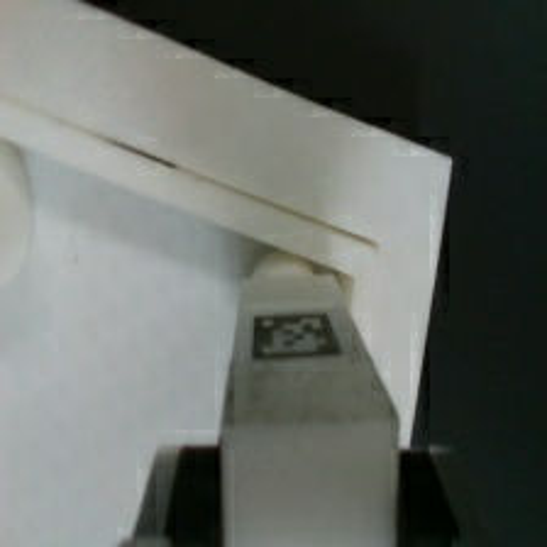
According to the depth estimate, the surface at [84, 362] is 0.15 m from the camera.
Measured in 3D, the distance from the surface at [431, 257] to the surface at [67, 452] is 0.15 m.
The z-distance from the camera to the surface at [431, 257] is 0.13 m.
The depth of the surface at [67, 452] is 0.16 m.
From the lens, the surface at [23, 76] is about 0.12 m away.
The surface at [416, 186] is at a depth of 0.13 m.
